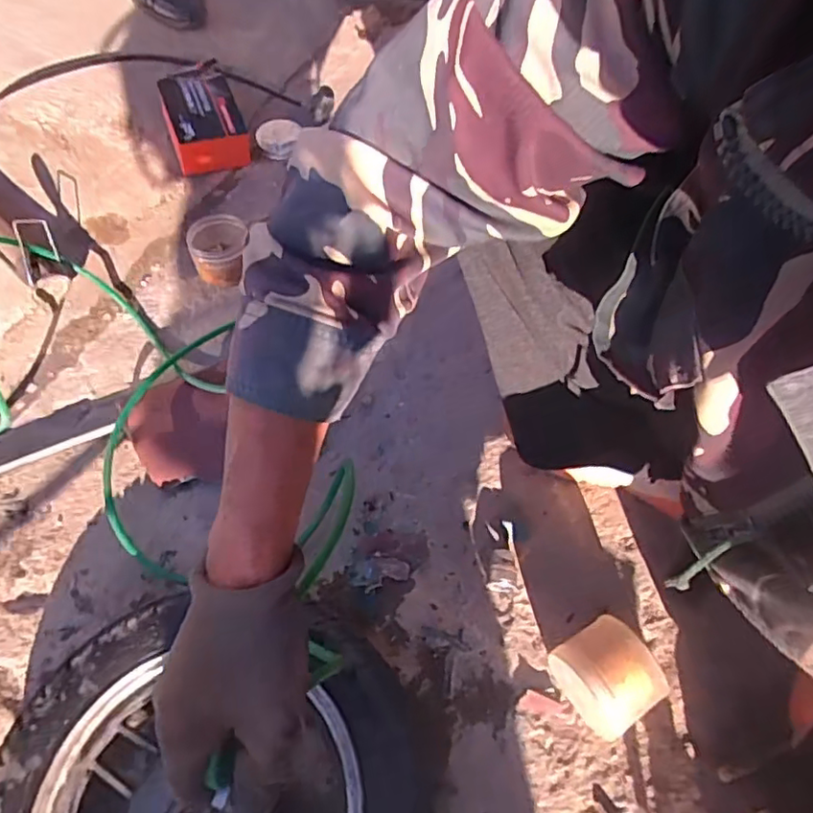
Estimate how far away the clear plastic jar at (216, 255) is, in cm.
85.2
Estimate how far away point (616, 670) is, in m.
0.508
